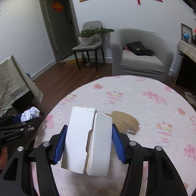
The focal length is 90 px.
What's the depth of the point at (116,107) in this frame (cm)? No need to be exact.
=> 23cm
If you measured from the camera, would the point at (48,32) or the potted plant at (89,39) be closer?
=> The potted plant at (89,39)
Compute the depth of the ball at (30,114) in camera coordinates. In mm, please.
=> 169mm
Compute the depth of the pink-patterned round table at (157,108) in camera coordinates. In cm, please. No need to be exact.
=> 21cm
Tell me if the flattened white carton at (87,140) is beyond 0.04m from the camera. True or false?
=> True
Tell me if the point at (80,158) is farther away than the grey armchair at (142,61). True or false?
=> False
